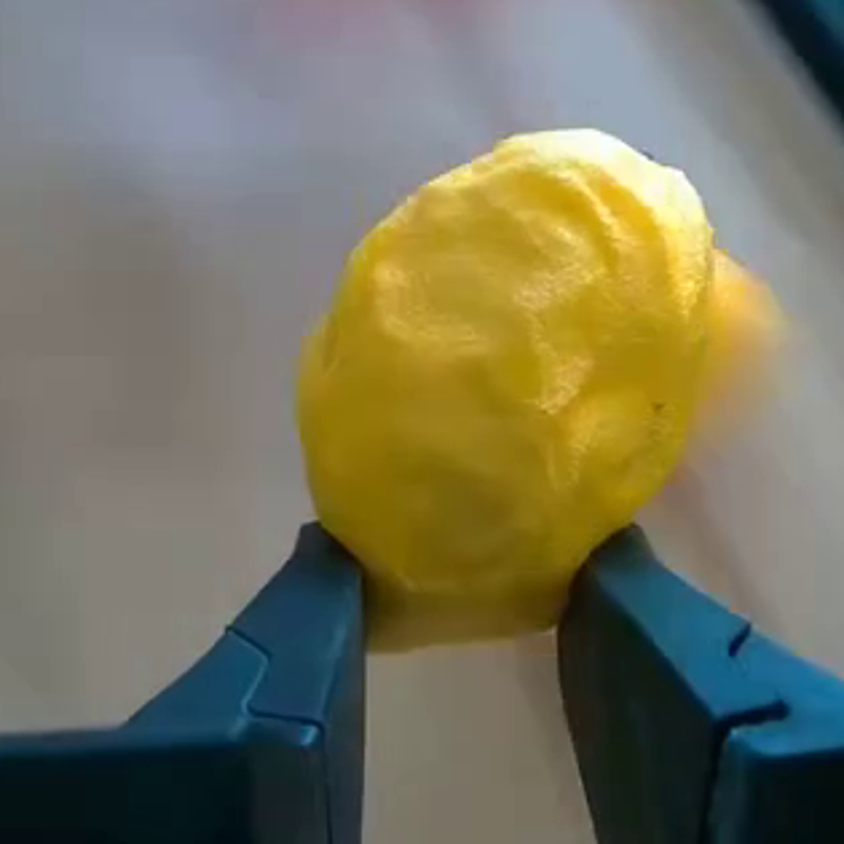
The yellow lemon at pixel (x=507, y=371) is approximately 5.8 centimeters in width.
